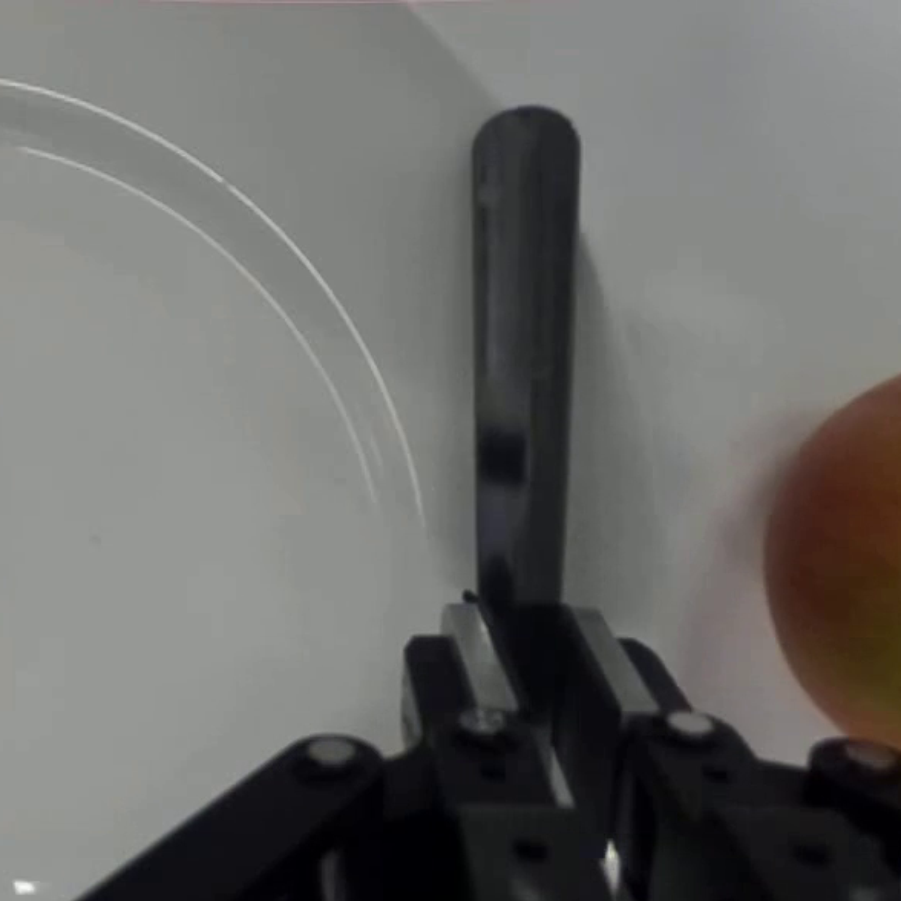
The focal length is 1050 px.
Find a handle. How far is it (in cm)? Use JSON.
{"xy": [527, 140], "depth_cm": 16.2}
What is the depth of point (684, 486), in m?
0.200
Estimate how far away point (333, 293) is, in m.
0.186
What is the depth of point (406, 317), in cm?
19.0
